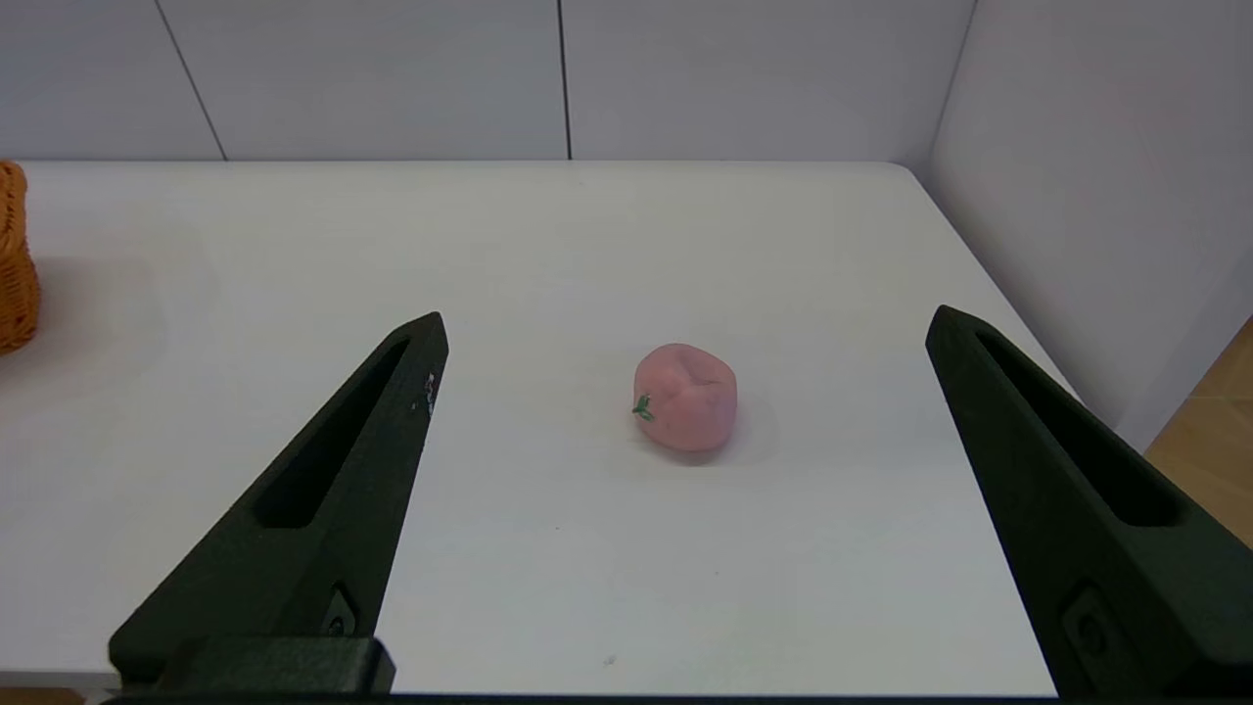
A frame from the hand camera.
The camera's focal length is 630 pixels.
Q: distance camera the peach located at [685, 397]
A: 12.1 in
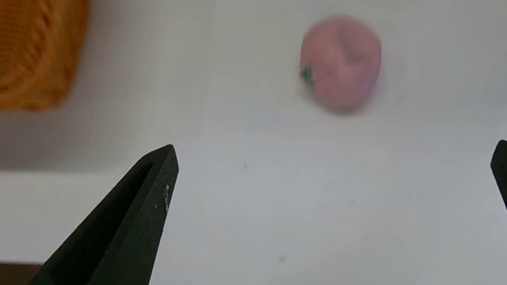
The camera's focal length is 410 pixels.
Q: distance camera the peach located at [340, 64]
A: 10.9 in
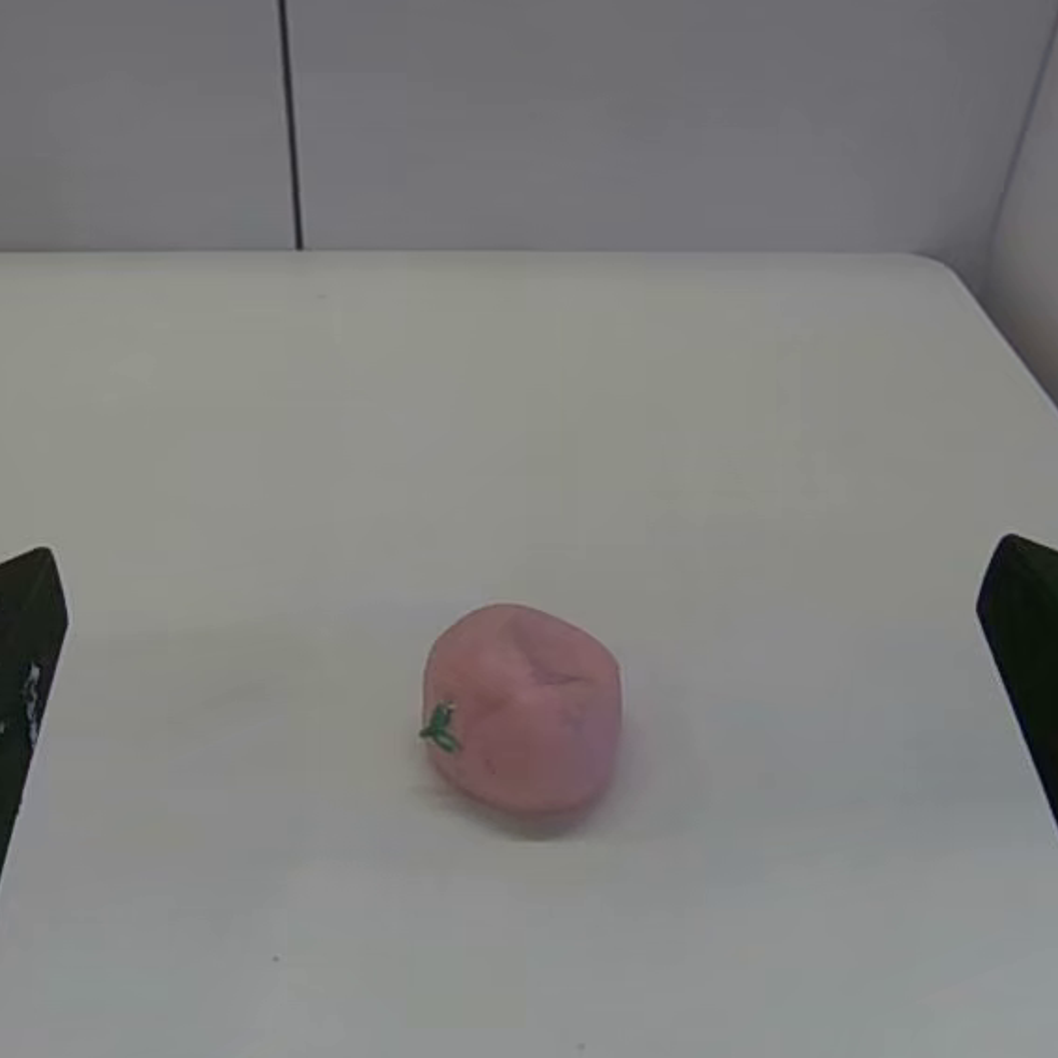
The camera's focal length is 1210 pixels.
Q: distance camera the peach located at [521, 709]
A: 12.1 in
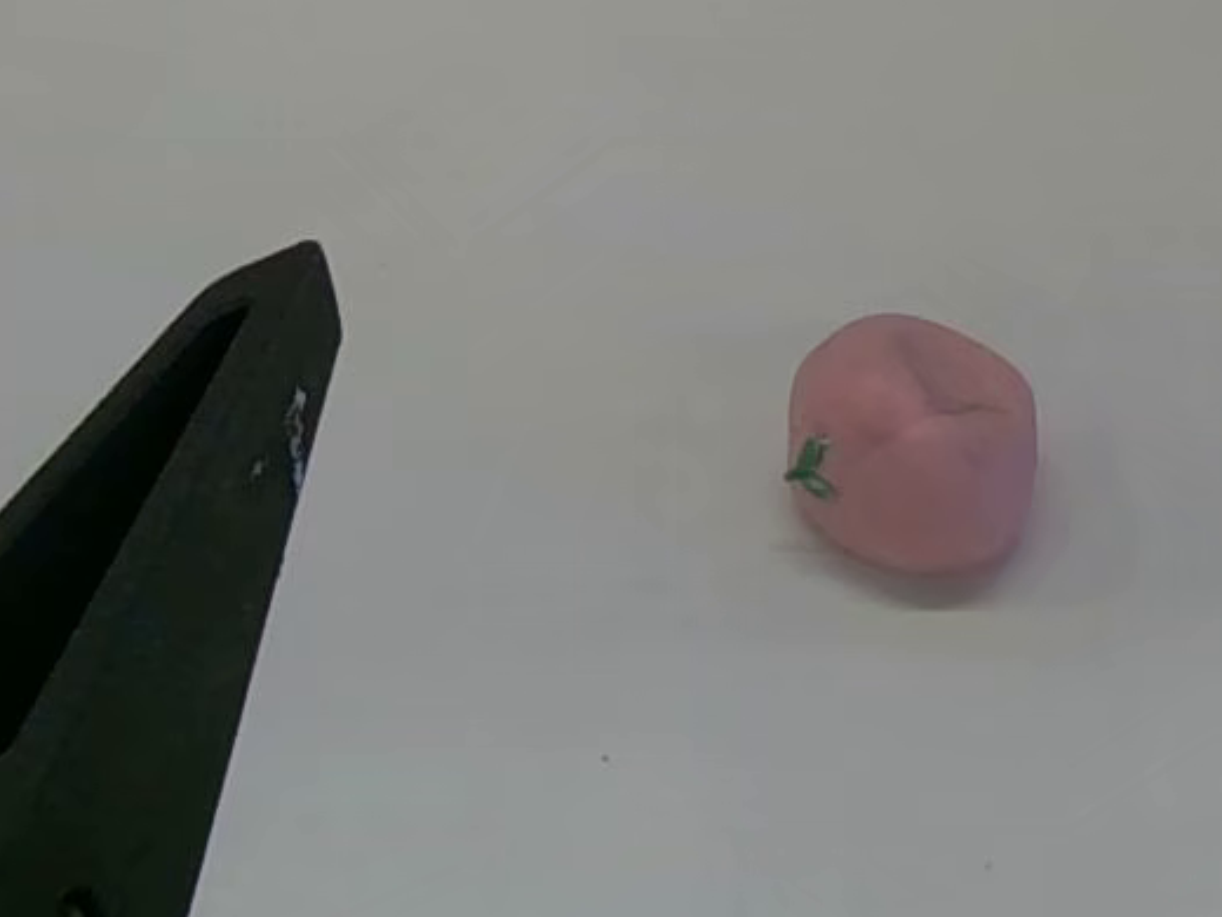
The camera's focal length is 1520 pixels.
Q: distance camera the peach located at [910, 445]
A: 12.1 in
